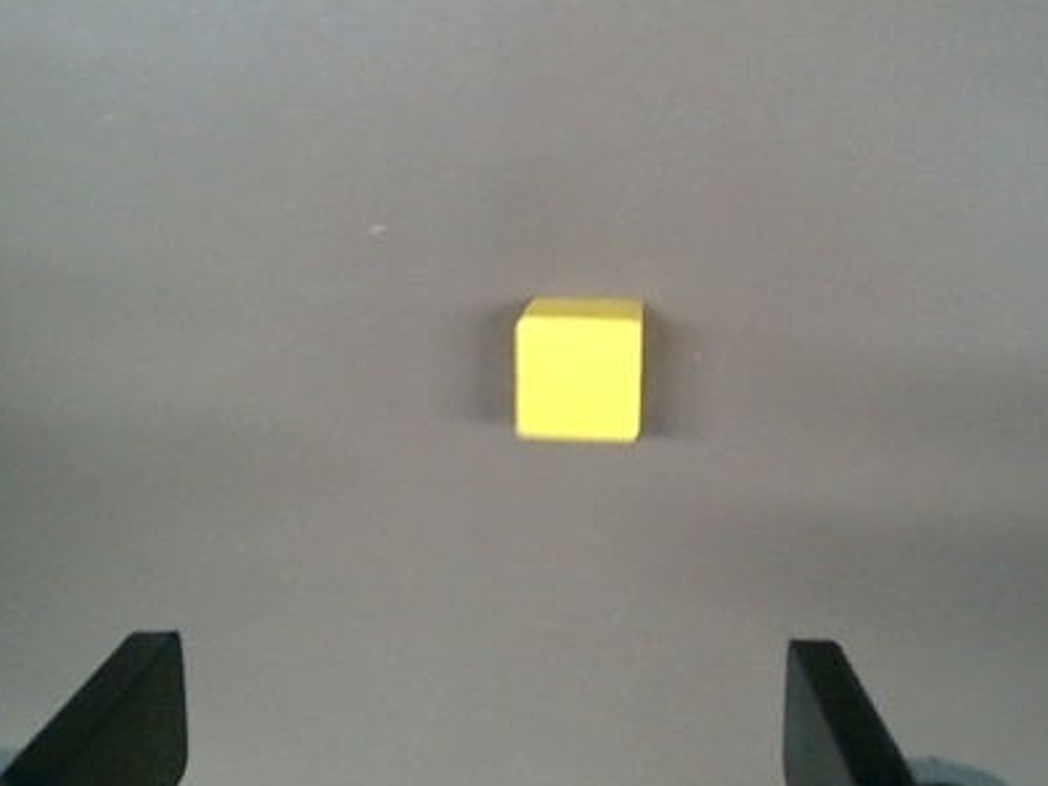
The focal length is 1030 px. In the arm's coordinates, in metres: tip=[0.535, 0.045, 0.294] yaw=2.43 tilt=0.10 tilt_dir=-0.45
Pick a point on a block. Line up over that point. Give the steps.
Block: pixel (580, 371)
Going straight down, the gripper lands at: (591, 347)
Error right in the image ≈ -0.004 m
Error up in the image ≈ -0.010 m
Image right, in the arm's axes = (cos(yaw), sin(yaw)) = (cos(2.43), sin(2.43)) = (-0.757, 0.653)
Image up, in the arm's axes = (-sin(yaw), cos(yaw)) = (-0.653, -0.757)
Move = error right * image right + error up * image up = -0.004 * (-0.757, 0.653) + (-0.010) * (-0.653, -0.757) = (0.010, 0.005) m
Target = tip + move = (0.535, 0.045) + (0.010, 0.005) = (0.545, 0.050) m
Distance to move = sqrt(0.010^2 + 0.005^2) = 0.011 m
Lined up to begin with (within 0.02 m)? 0.011 < 0.02, so yes
